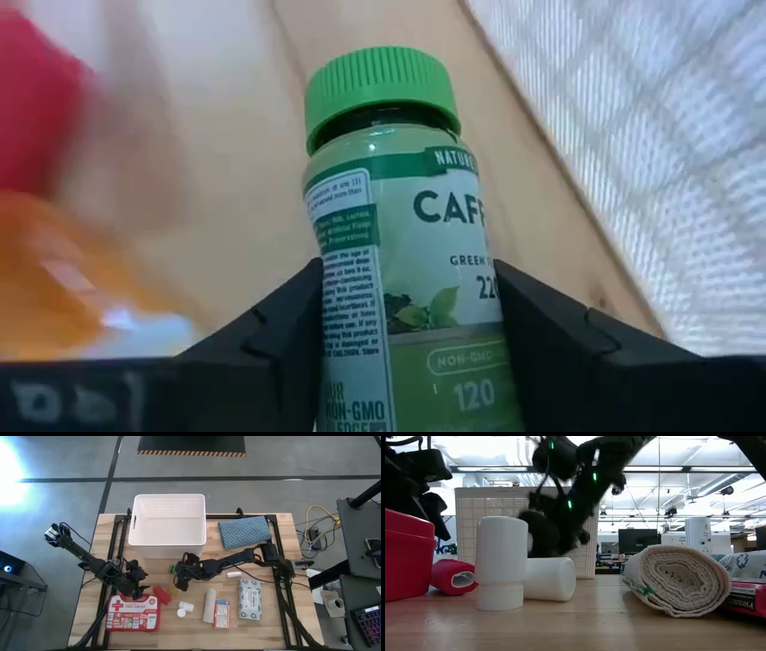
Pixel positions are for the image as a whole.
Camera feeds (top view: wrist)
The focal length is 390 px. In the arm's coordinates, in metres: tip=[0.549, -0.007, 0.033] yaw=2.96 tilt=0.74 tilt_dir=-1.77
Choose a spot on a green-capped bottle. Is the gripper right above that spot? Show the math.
Green-capped bottle: at (400, 253)
Spot straight below the gripper: (419, 283)
Gap right in the image: about -0.007 m
Gap up in the image: about 0.001 m
Image right, in the arm's axes = (cos(yaw), sin(yaw)) = (cos(2.96), sin(2.96)) = (-0.984, 0.181)
Image up, in the arm's axes = (-sin(yaw), cos(yaw)) = (-0.181, -0.984)
Move = gap right * image right + gap up * image up = -0.007 * (-0.984, 0.181) + 0.001 * (-0.181, -0.984) = (0.007, -0.002) m
Target = tip + move = (0.549, -0.007) + (0.007, -0.002) = (0.556, -0.009) m
Length of the move = sqrt(0.007^2 + (-0.002)^2) = 0.007 m
Lined up (within 0.02 m)? 0.007 < 0.02, so yes
